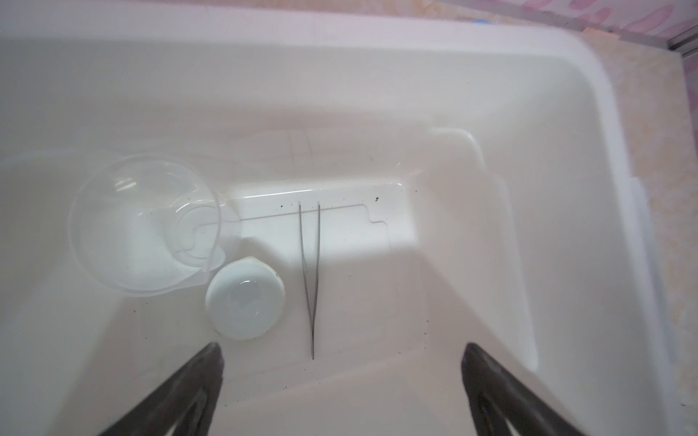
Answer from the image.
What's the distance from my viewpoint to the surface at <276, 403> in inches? 9.2 inches
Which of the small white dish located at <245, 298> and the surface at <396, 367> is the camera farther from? the surface at <396, 367>
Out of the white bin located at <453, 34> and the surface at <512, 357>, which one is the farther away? the surface at <512, 357>
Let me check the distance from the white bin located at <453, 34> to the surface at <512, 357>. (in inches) 7.8 inches
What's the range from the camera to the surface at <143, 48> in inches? 3.2 inches
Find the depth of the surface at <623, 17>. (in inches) 15.8 inches
